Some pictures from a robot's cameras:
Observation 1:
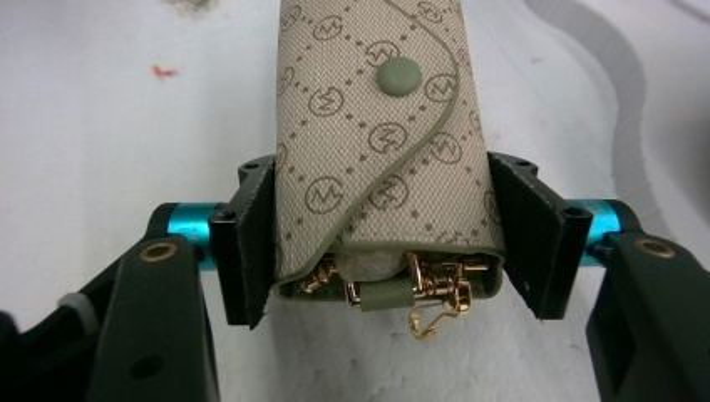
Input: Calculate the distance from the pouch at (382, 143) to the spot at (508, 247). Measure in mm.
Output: Approximately 41 mm.
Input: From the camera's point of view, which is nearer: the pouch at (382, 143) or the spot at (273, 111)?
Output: It's the pouch at (382, 143).
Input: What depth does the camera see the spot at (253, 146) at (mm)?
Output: About 145 mm from the camera.
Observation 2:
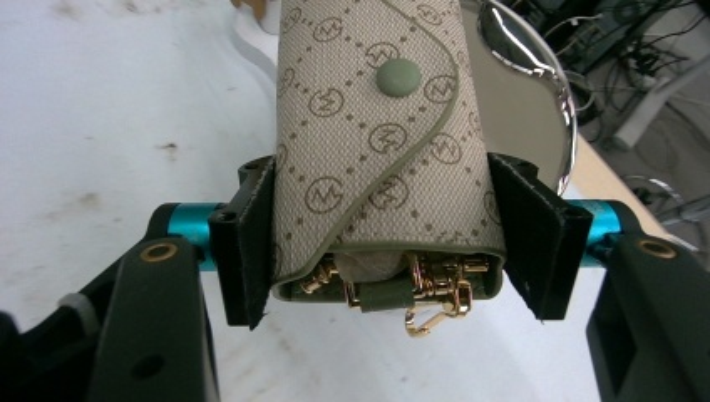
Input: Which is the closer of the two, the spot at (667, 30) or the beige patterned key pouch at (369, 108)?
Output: The beige patterned key pouch at (369, 108), it seems.
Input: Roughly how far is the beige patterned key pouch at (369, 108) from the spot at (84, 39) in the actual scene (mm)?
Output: About 240 mm.
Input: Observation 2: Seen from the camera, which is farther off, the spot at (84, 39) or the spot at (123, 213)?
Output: That would be the spot at (84, 39).
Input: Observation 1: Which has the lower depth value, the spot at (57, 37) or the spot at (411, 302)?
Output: It looks like the spot at (411, 302) is nearer.
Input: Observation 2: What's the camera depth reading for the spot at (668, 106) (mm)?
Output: Estimated at 1445 mm.
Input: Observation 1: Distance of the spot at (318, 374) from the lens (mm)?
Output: It's 108 mm away.
